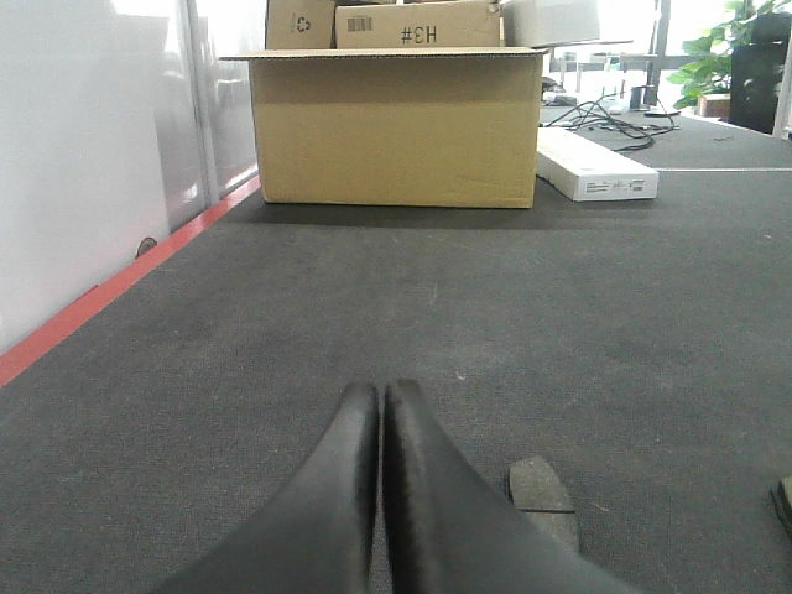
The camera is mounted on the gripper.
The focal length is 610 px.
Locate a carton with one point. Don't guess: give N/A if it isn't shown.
(396, 124)

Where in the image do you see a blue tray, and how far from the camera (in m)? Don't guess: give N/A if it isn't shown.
N/A

